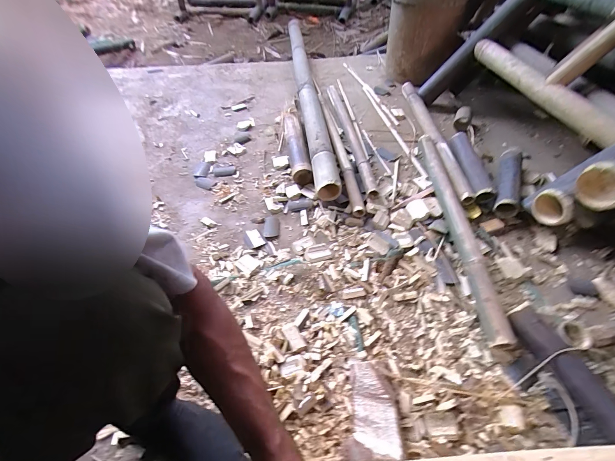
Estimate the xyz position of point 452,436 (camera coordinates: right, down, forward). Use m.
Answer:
(0.233, 0.333, 0.468)

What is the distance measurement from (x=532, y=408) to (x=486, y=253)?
1.044 feet

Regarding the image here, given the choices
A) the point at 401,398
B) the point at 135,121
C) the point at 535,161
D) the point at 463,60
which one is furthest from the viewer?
the point at 135,121

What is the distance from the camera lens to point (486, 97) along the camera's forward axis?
1.145 meters

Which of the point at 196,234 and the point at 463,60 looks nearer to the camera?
the point at 196,234

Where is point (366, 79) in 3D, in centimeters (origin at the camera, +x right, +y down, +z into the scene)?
(26.0, -66.7, 128.1)

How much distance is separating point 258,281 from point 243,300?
0.054 m

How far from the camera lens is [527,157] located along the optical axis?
2.930 ft

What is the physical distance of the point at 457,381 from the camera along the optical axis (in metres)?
0.515

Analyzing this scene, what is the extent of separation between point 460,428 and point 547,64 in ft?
3.304

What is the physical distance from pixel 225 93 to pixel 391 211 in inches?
36.59

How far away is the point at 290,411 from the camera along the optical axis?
497 mm

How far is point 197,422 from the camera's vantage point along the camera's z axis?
45.6 centimetres

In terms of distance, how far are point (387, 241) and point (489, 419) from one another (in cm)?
38.0

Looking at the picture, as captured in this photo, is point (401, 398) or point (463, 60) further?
point (463, 60)

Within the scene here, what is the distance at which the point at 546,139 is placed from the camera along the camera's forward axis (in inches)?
37.38

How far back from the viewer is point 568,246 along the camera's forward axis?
0.694 meters

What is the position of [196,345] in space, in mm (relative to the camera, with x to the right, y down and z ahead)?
(-120, 124, 312)

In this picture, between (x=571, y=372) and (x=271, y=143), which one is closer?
(x=571, y=372)

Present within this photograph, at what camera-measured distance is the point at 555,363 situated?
494 millimetres

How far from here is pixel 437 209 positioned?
768 millimetres

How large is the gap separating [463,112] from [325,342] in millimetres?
909

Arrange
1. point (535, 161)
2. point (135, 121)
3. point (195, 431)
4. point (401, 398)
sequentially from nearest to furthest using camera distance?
point (195, 431) < point (401, 398) < point (535, 161) < point (135, 121)
